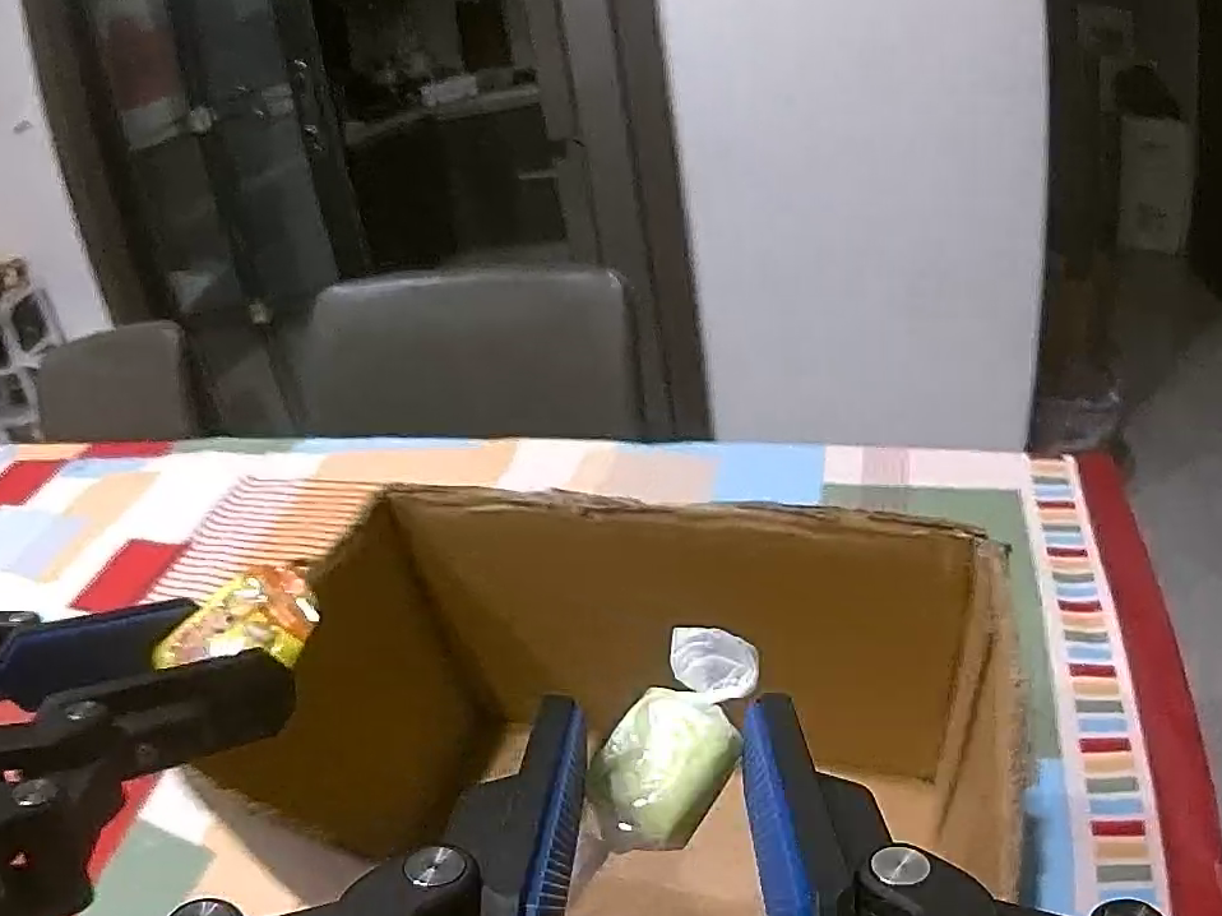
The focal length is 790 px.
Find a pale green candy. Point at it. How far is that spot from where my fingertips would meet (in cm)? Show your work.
Where the fingertips would meet: pixel (670, 722), depth ≈ 12.9 cm
Pale green candy: pixel (663, 766), depth ≈ 11.7 cm
Ahead = object depth − fingertip depth = 11.7 − 12.9 = -1.2 cm
Right of the fingertips ≈ -0.1 cm
Down from the fingertips ≈ 0.4 cm
Distance = √(ahead² + right² + down²) = √((-1.2)² + (-0.1)² + 0.4²) = 1.3 cm
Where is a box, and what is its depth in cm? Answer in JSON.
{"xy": [714, 572], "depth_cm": 27.3}
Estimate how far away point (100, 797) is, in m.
0.089
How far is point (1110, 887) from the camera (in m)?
0.262
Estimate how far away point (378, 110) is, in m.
3.134
